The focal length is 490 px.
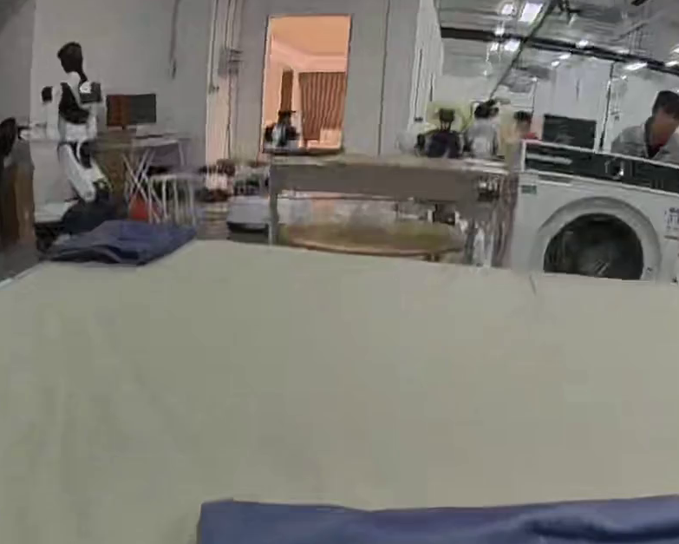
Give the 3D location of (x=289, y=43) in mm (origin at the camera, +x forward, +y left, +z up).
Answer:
(6309, 783, 3053)

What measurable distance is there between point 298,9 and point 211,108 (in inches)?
66.32

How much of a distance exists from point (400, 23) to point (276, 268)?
5.904 meters

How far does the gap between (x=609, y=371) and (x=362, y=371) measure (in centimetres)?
31.2

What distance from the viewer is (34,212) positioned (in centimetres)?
431.1

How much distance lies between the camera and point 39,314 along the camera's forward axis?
678 millimetres

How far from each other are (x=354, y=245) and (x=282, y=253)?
2.373 ft

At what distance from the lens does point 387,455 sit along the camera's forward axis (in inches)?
15.78

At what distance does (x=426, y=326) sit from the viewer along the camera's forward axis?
682 mm

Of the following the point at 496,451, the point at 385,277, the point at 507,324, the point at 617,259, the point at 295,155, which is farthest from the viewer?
the point at 295,155

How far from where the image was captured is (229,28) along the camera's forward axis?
19.405 ft

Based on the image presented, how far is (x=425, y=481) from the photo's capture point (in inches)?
14.44

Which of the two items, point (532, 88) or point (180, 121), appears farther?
point (532, 88)

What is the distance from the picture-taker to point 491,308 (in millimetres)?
758

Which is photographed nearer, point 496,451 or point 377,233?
point 496,451

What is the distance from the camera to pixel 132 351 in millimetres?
573

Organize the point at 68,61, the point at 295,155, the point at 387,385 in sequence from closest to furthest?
the point at 387,385
the point at 295,155
the point at 68,61

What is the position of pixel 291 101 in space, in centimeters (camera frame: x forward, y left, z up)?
(650.9, 70.4, 228.2)

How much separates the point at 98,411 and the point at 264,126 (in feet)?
20.998

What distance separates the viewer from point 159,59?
225.14 inches

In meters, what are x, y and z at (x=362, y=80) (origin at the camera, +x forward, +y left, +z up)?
(6.127, -0.202, 2.462)

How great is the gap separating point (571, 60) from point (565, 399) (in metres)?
8.231
